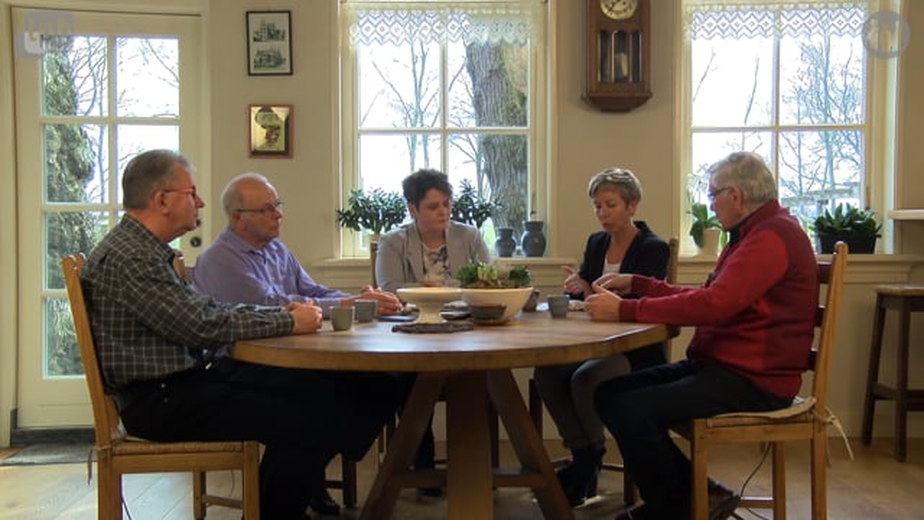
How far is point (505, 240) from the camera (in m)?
3.408
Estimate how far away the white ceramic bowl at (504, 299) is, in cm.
185.0
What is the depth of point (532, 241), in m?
3.385
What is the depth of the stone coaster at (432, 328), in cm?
178.1
